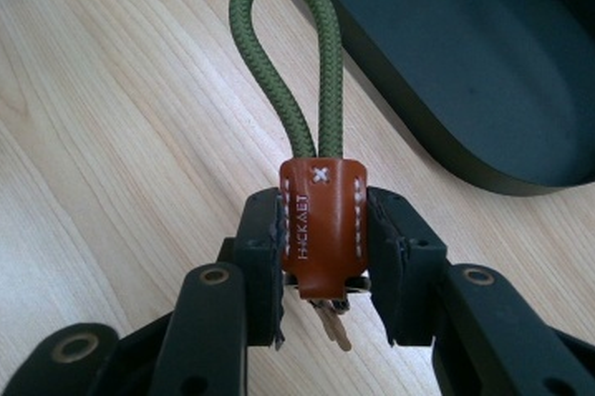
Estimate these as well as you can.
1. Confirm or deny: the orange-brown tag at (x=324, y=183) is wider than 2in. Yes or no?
no
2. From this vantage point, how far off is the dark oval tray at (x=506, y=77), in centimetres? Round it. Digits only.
23
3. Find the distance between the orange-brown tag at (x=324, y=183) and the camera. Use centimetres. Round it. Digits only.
9
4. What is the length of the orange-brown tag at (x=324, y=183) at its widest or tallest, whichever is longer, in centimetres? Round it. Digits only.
4
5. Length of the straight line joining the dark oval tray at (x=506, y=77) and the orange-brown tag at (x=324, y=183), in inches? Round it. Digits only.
8
